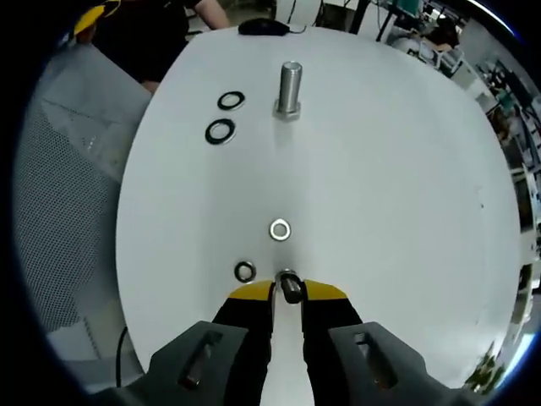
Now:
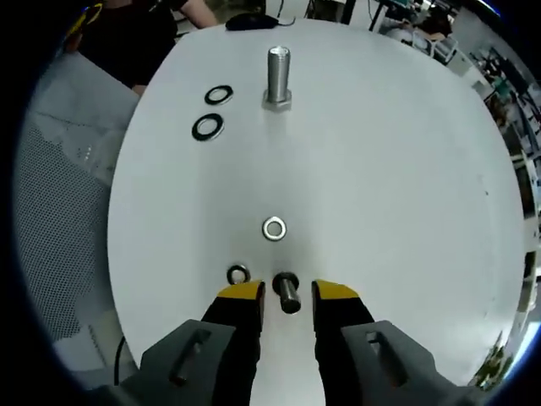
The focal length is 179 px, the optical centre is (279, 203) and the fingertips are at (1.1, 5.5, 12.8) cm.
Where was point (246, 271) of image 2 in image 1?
[253, 267]
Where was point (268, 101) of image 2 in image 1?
[278, 110]
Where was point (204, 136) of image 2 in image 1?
[216, 140]
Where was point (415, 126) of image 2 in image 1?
[416, 138]
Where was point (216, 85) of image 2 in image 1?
[229, 91]
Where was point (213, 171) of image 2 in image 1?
[224, 174]
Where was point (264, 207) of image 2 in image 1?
[269, 210]
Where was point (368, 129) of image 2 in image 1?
[371, 141]
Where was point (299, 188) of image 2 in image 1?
[303, 194]
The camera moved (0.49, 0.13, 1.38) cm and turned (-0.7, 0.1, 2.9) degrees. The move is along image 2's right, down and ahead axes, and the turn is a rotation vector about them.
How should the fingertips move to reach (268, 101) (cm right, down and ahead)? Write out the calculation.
In image 1: (278, 110)
Lens distortion: too large to triangulate
Depth ≈ 16.0 cm
Right of the camera ≈ -1.1 cm
Down from the camera ≈ -10.4 cm
Offset = (right, down, depth) − fingertips = (-1.1, -10.4, 16.0) − (1.1, 5.5, 12.8) = (-2.2, -15.9, 3.2) cm
Between the fingers? no
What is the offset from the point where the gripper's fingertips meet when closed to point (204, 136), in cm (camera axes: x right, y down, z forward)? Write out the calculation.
In image 1: (216, 140)
Lens distortion: too large to triangulate
Depth ≈ 15.8 cm
Right of the camera ≈ -7.5 cm
Down from the camera ≈ -6.7 cm
Offset = (right, down, depth) − fingertips = (-7.5, -6.7, 15.8) − (1.1, 5.5, 12.8) = (-8.6, -12.2, 3.0) cm
Between the fingers? no
